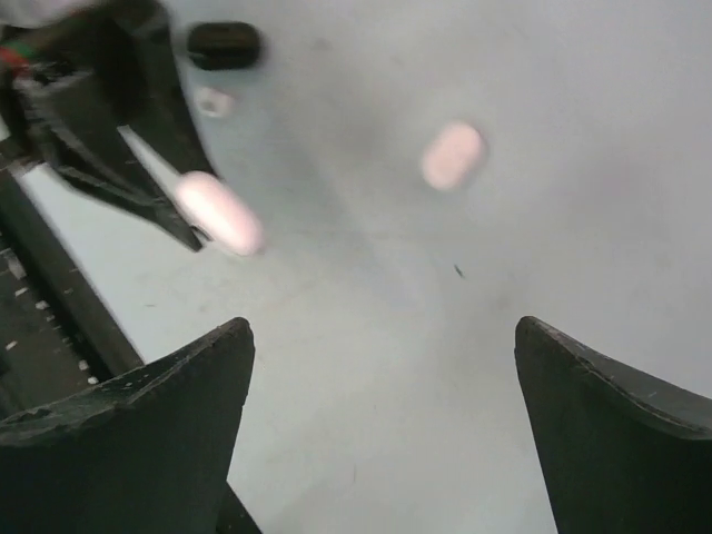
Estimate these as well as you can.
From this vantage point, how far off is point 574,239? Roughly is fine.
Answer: Close to 44 centimetres.
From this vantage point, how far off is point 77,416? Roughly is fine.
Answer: Close to 8 centimetres.
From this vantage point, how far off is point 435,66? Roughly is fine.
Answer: Close to 44 centimetres.
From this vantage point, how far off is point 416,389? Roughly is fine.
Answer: Close to 40 centimetres.
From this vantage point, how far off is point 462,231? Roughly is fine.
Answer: Close to 42 centimetres.
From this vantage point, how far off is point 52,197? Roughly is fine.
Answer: Close to 38 centimetres.
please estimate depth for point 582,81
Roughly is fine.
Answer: About 46 centimetres.
